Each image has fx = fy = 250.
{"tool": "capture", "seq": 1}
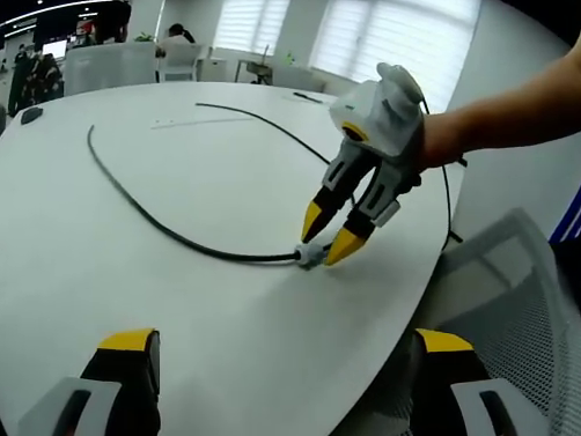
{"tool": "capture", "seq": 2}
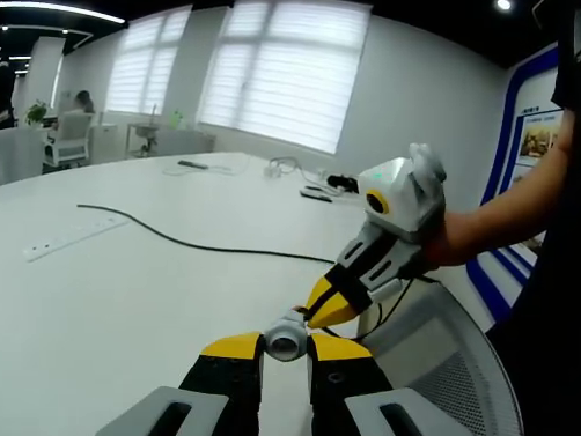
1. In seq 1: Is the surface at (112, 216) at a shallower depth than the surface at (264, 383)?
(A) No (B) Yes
A
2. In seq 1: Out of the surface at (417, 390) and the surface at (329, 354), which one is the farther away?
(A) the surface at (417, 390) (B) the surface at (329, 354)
B
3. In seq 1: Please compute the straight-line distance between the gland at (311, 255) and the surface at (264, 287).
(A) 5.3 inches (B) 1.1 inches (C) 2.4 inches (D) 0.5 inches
C
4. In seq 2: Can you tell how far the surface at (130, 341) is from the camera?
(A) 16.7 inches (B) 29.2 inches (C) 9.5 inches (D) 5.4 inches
C
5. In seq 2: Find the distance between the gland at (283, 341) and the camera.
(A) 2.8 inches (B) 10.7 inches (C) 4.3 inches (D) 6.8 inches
C
